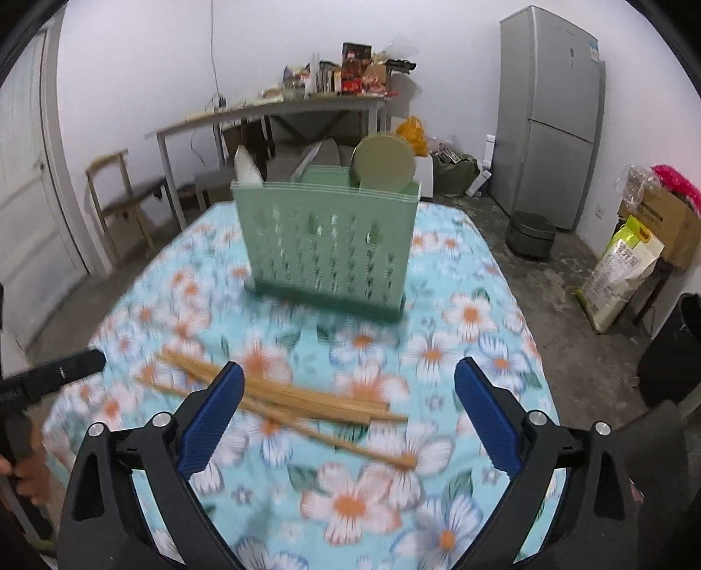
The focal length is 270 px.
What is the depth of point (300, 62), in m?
1.619
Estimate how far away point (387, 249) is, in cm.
23.7
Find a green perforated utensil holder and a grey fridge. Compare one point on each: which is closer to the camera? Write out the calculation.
Green perforated utensil holder: pixel (324, 242), depth ≈ 25.2 cm
Grey fridge: pixel (543, 161), depth ≈ 127.0 cm
Depths: 25.2 < 127.0
Closer: green perforated utensil holder
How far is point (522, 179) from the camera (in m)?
1.406
